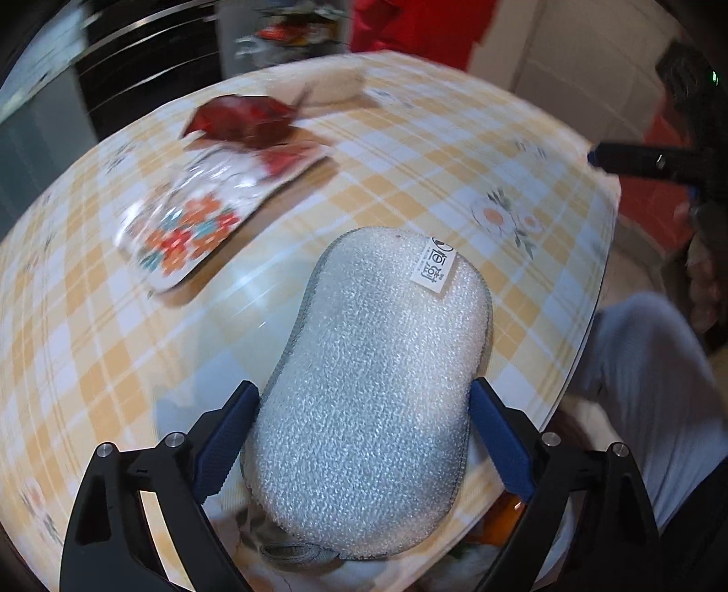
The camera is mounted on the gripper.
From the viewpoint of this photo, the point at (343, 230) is 7 inches away.
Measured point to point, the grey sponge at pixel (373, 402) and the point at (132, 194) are 10 inches apart.
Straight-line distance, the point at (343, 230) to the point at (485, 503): 7 inches.
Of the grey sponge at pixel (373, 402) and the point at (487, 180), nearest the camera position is the grey sponge at pixel (373, 402).
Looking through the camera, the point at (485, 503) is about 4 inches away.
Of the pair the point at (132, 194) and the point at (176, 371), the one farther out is the point at (132, 194).
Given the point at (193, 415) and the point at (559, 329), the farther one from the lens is the point at (559, 329).
